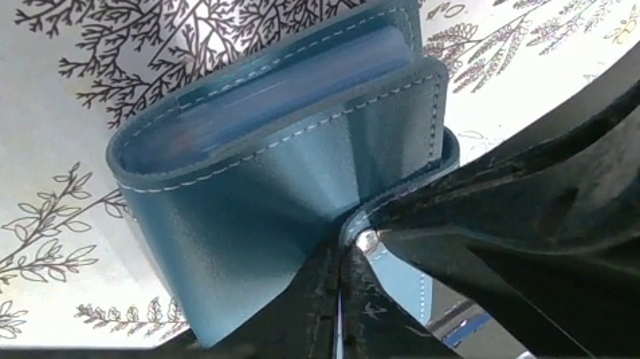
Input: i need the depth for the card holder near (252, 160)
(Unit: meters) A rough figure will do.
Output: About 0.11 meters.
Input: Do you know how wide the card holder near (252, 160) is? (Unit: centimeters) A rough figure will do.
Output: About 4 centimeters.
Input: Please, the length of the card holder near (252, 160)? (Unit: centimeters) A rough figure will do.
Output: About 7 centimeters.
